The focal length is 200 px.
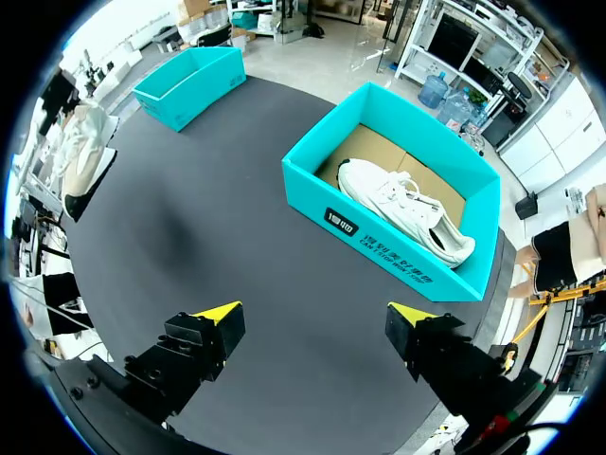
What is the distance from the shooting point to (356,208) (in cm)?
24.5

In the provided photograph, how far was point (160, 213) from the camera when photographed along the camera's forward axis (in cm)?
36.3

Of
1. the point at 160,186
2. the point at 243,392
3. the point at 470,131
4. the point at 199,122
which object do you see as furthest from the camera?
the point at 470,131

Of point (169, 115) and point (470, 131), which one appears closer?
point (169, 115)

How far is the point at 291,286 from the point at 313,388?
0.679 ft

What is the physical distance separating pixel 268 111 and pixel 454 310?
2.236 feet

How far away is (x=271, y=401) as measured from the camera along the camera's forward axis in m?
0.277

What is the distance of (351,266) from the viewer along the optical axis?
1.186 ft

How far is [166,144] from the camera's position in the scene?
1.371 feet

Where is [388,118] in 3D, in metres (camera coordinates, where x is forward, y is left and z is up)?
(0.389, -0.170, 0.268)

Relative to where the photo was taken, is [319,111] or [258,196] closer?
[258,196]

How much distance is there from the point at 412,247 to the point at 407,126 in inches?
12.19

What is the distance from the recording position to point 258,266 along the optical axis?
0.350 metres

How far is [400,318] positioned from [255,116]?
1.808 feet

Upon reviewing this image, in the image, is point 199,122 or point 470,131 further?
point 470,131

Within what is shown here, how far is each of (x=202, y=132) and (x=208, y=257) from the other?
352 mm

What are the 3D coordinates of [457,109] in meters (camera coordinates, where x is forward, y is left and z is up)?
(1.286, -1.382, 1.210)

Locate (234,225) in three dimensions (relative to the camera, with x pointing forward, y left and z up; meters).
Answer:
(0.368, 0.161, 0.017)

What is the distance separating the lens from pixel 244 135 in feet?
1.416

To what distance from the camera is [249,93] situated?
0.484m

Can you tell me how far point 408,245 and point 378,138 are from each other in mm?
328

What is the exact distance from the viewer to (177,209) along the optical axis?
1.211 ft

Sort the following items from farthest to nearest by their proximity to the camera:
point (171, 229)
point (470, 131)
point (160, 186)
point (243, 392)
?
1. point (470, 131)
2. point (160, 186)
3. point (171, 229)
4. point (243, 392)
